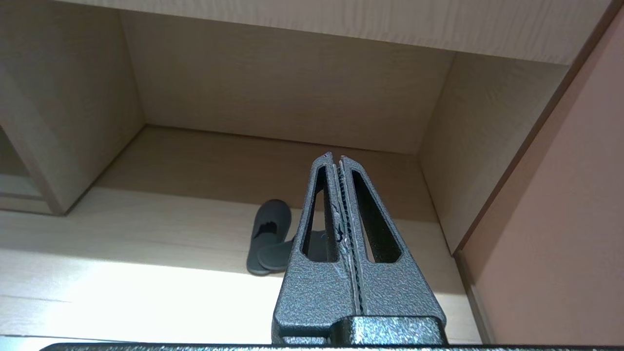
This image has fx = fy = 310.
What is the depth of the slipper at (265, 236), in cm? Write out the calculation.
Actual size ≈ 10.0 cm
Opposite edges: (252, 232), (282, 242)
Size in the image = √((282 − 252)² + (242 − 232)²) = 32 px
Distance from the camera = focal length × actual size / size in the image = 310 × 10.0 / 32 = 96.9 cm
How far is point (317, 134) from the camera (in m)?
1.343
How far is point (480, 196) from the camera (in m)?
0.837
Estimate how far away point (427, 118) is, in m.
1.270
